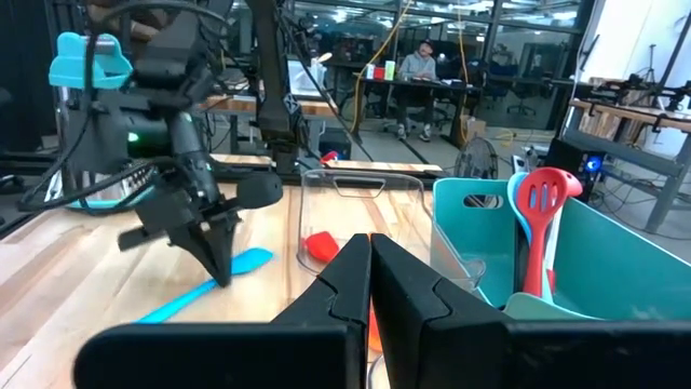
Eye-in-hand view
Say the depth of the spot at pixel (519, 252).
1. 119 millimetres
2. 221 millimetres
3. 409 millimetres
3
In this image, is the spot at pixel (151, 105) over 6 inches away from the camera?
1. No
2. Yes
2
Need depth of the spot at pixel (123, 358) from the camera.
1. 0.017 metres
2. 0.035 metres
2
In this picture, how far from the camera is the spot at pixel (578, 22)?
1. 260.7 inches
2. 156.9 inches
2
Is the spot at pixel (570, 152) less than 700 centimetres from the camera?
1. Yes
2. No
1
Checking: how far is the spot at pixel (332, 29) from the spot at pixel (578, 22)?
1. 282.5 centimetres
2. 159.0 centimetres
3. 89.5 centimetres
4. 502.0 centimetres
1
